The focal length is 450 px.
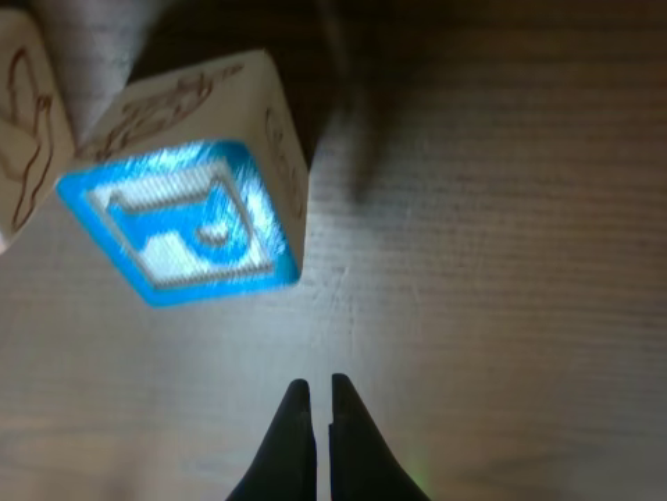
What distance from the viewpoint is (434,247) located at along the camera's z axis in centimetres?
11.3

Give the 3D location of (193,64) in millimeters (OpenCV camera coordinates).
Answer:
(-26, -34, 81)

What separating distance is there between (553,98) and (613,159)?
2.1 cm

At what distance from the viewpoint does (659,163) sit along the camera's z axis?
96 mm

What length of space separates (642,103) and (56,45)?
108 millimetres

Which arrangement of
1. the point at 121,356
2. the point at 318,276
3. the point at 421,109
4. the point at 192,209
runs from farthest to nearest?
the point at 121,356 → the point at 318,276 → the point at 421,109 → the point at 192,209

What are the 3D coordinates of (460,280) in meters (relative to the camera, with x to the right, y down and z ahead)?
(0.033, 0.008, 0.121)

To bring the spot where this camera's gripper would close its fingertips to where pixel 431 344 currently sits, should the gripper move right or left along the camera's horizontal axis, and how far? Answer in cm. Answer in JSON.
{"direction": "right", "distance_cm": 3.6}

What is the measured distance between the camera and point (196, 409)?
0.566 feet

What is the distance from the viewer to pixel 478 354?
145 millimetres

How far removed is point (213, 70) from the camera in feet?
0.253

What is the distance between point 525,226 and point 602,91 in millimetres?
33

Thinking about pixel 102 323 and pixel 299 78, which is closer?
pixel 299 78

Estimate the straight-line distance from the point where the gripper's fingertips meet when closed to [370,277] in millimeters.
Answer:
40

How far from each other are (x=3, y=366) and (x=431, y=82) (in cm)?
16.7

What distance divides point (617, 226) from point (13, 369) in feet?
0.630

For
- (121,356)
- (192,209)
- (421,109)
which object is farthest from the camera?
(121,356)

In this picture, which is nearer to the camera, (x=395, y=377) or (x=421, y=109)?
(x=421, y=109)

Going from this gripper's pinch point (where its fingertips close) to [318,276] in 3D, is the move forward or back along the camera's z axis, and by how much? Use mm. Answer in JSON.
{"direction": "forward", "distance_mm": 25}

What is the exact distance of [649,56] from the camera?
0.266ft

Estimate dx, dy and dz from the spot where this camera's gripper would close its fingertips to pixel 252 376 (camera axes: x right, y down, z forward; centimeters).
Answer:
(-2.2, 0.9, 6.0)

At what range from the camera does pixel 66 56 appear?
0.079 m

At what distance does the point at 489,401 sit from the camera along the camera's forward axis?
0.165m

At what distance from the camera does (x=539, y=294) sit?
125 mm

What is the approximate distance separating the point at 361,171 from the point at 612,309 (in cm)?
8.5

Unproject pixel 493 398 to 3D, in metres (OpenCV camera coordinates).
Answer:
(0.057, 0.053, 0.164)

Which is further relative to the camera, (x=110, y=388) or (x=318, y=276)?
(x=110, y=388)
